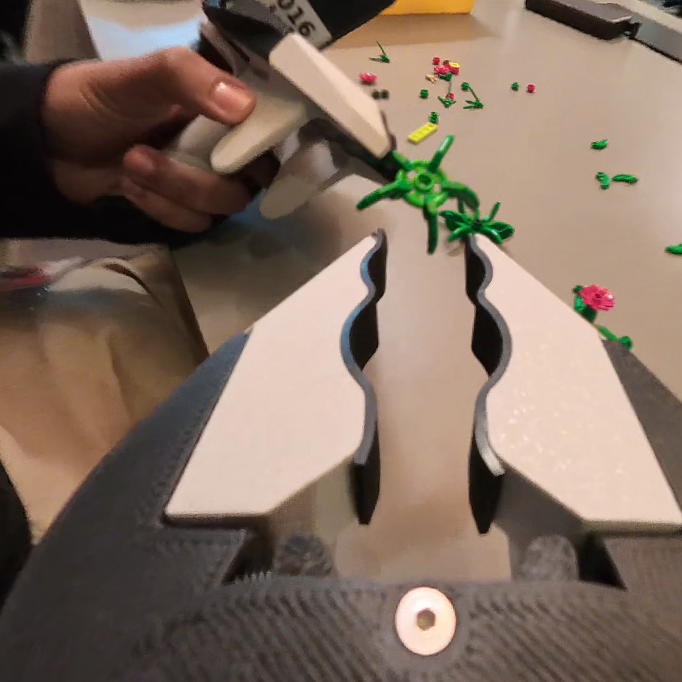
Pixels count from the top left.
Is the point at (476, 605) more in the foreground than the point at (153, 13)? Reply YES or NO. YES.
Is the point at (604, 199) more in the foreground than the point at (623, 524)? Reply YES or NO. NO.
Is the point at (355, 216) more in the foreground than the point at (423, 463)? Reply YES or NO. NO.
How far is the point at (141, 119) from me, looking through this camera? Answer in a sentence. In this image, the depth of the point at (141, 119) is roughly 21.9 cm.
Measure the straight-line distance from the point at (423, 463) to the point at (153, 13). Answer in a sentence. The distance separating the point at (423, 463) and the point at (153, 13) is roughly 50.0 cm.
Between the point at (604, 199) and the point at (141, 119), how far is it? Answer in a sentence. The point at (141, 119) and the point at (604, 199) are 27.8 cm apart.
